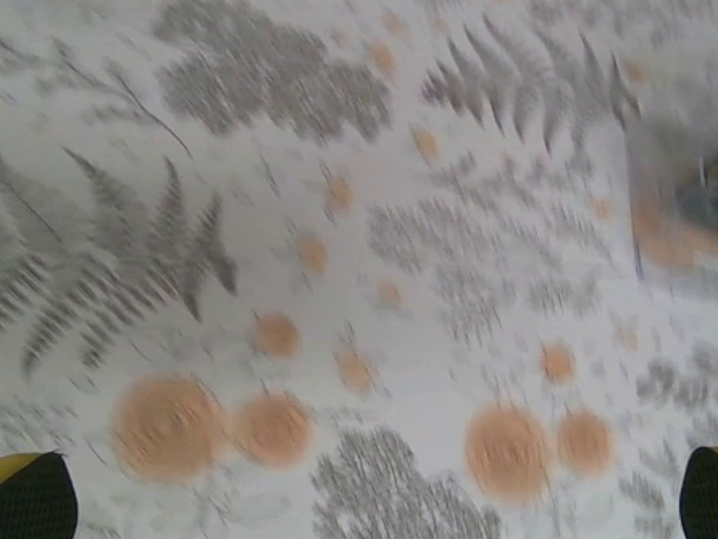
Of the point at (672, 215) and the point at (29, 42), the one with the larger depth is the point at (672, 215).
Of the point at (49, 481) and the point at (299, 147), the one with the larger depth is the point at (299, 147).
The image puts the point at (651, 396) at a depth of 0.32 meters.
The point at (49, 481) and the point at (591, 518) sit about 0.26 meters from each other.
The range from the camera to the point at (591, 518) is 0.28 meters.
The image puts the point at (225, 133) at a depth of 0.30 meters.
